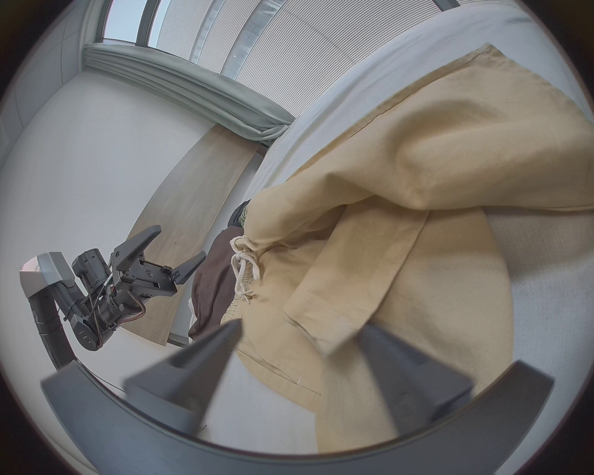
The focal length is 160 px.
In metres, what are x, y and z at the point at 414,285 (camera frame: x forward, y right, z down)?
(0.068, 0.060, 0.024)

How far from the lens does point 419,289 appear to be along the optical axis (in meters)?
0.065

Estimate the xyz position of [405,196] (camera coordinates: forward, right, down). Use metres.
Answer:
(0.061, 0.048, -0.018)

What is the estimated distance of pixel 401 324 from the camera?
0.066 meters

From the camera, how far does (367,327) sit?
0.076 meters

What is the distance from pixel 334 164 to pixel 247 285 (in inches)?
8.70

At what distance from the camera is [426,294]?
6.1 centimetres

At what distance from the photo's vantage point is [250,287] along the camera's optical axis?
235 millimetres

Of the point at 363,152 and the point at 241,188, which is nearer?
the point at 363,152

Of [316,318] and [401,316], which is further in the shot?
[316,318]

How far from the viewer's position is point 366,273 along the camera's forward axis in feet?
0.288

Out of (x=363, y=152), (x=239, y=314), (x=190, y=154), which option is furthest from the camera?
(x=190, y=154)

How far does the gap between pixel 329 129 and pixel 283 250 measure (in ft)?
0.935

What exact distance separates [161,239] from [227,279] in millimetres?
652

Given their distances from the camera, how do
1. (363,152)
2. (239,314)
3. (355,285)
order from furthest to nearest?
(239,314), (355,285), (363,152)

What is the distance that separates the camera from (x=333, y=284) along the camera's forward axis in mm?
95

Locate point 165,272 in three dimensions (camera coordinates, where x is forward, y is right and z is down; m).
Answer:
(0.210, -0.209, 0.056)

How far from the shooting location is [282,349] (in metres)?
0.133

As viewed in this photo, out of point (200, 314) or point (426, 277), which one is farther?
point (200, 314)

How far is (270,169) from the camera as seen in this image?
630 mm

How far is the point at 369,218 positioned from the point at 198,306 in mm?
417

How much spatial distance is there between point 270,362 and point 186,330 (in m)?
0.804

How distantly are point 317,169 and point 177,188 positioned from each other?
100.8cm
